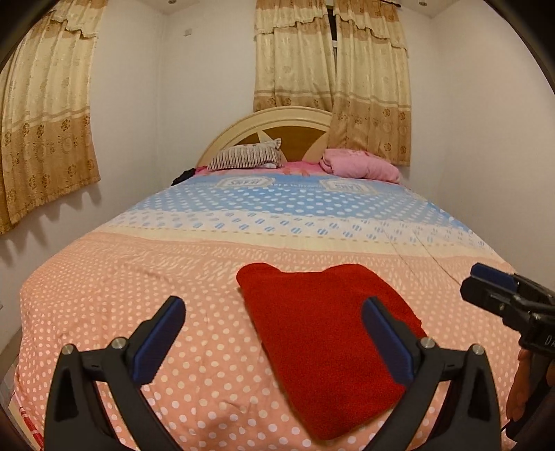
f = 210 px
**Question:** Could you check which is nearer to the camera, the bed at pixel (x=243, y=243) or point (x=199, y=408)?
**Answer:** point (x=199, y=408)

